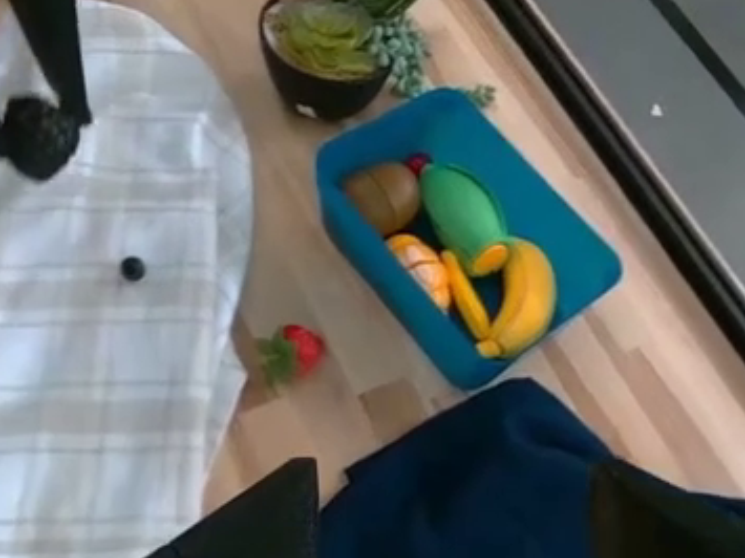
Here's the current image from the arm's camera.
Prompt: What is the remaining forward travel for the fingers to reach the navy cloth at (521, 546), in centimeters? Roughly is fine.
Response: 25

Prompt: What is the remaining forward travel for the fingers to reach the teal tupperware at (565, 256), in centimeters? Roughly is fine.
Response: 37

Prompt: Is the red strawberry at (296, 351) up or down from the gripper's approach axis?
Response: down

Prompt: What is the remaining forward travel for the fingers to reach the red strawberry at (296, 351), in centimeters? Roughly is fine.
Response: 30

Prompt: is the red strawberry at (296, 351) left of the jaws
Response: yes

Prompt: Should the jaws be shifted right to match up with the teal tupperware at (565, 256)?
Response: yes

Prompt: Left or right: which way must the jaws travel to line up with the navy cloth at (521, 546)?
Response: right

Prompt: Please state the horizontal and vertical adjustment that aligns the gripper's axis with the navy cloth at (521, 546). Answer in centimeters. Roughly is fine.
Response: right: 6, down: 19

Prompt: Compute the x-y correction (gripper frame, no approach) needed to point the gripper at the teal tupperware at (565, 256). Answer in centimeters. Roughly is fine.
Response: right: 10, down: 4

